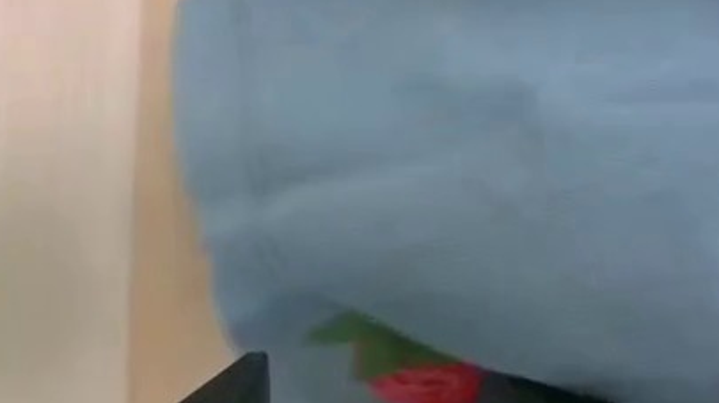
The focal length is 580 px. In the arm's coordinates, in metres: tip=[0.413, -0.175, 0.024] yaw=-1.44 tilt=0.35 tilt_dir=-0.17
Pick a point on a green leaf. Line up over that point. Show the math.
Green leaf: pixel (373, 341)
Spot straight below the gripper: (366, 362)
Offset right in the image ~ 0.002 m
Offset up in the image ~ 0.005 m
Image right, in the arm's axes = (cos(yaw), sin(yaw)) = (cos(-1.44), sin(-1.44)) = (0.130, -0.991)
Image up, in the arm's axes = (-sin(yaw), cos(yaw)) = (0.991, 0.130)
Move = offset right * image right + offset up * image up = 0.002 * (0.130, -0.991) + 0.005 * (0.991, 0.130) = (0.005, -0.001) m
Goal = tip + move = (0.413, -0.175) + (0.005, -0.001) = (0.418, -0.176) m
Distance to move = sqrt(0.005**2 + (-0.001)**2) = 0.005 m
Lined up before the move (within 0.02 m)? 0.005 < 0.02, so yes
